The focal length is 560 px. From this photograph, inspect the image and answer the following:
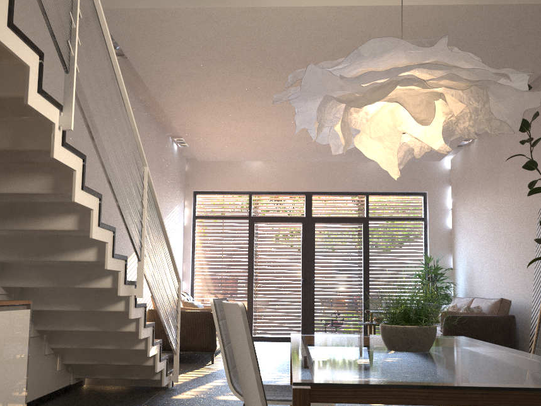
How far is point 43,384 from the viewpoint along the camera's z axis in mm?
4577

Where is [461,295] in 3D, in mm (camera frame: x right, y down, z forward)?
(3421, 1651, 9982)

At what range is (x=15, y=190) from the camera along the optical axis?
3067 millimetres

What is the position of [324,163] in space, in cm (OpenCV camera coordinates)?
(106, -76, 1097)

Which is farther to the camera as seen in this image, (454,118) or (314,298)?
(314,298)

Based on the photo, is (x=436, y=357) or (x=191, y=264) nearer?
(x=436, y=357)

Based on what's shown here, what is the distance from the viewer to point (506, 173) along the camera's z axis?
8073 mm

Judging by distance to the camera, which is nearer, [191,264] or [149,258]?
[149,258]

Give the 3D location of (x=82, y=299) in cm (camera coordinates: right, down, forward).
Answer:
(-141, 72, 413)

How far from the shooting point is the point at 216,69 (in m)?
6.35

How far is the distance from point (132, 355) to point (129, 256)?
2.39m

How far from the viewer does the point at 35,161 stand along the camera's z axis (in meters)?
3.03

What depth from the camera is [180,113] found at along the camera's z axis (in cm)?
792

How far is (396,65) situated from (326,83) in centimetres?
29

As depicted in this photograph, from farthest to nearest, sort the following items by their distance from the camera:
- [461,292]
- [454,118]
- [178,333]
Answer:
[461,292], [178,333], [454,118]

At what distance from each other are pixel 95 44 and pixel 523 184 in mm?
6152

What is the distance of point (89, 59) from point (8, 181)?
808 millimetres

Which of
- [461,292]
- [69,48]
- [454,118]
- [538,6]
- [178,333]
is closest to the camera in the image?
[454,118]

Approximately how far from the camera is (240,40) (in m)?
5.62

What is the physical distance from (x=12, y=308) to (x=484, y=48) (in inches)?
197

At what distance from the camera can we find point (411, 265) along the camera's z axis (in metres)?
10.8

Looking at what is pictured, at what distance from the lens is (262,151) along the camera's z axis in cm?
998

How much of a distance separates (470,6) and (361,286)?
6.67 meters
